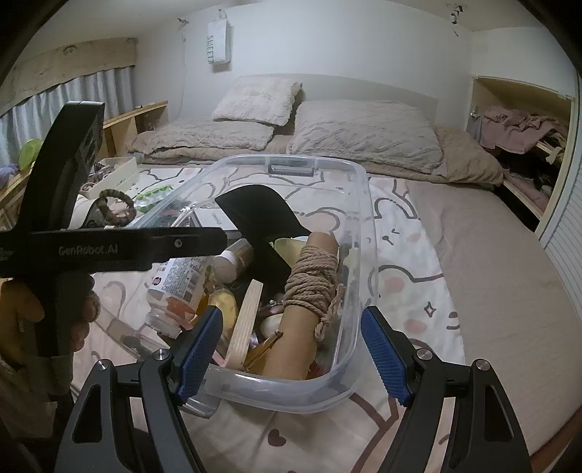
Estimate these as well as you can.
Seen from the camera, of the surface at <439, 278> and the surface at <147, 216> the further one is the surface at <439, 278>.
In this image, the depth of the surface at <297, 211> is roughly 23 inches.
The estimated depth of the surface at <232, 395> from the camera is 4 inches.
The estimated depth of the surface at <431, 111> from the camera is 38 inches.
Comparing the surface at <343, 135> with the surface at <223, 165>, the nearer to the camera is the surface at <223, 165>.
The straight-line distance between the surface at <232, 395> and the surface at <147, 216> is 9 inches.
